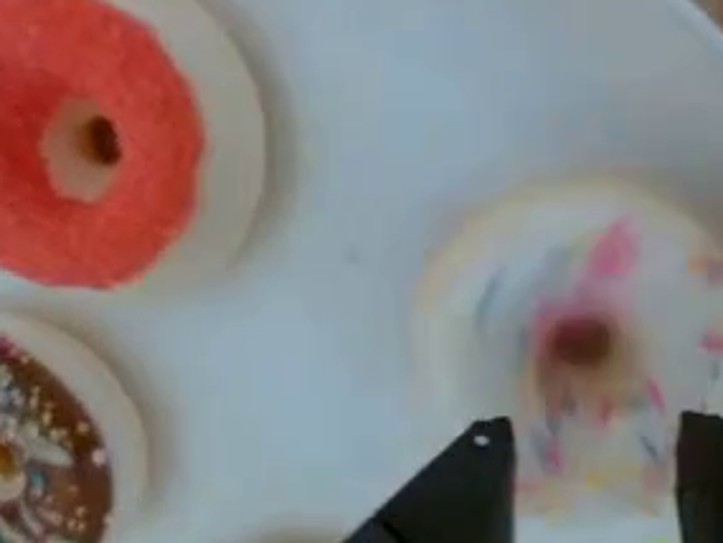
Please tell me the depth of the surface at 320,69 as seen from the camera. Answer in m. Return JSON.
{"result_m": 0.130}
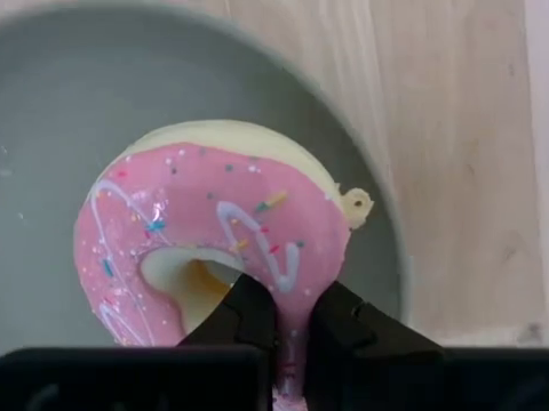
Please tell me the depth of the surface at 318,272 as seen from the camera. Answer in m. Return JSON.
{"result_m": 0.080}
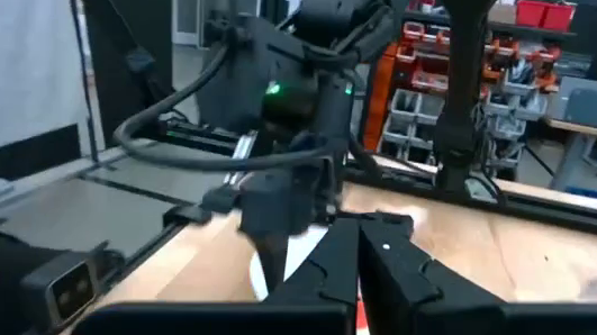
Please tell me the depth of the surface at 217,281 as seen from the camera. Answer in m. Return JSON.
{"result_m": 0.390}
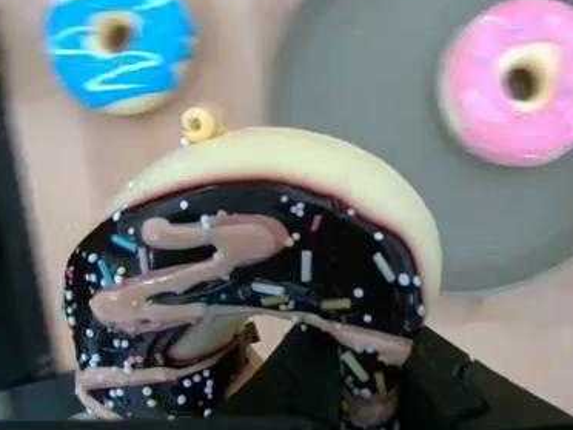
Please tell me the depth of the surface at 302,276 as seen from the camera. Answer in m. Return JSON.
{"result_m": 0.081}
